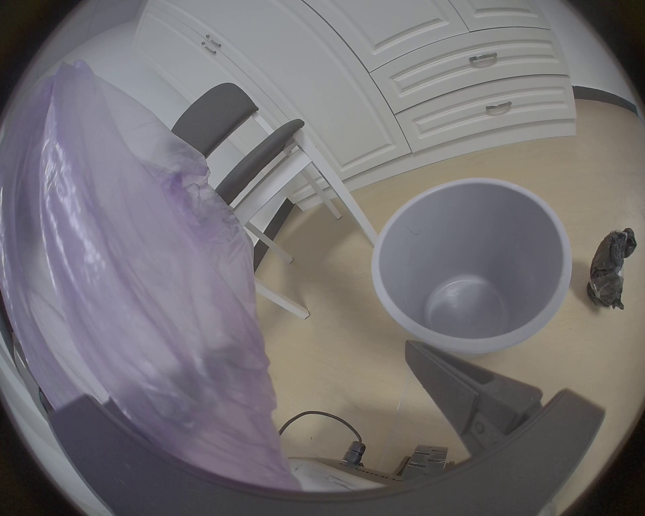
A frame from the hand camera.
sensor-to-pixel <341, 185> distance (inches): 15
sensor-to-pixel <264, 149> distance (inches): 12
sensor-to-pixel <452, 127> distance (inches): 18
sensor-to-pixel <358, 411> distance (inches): 12
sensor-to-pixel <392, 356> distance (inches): 13
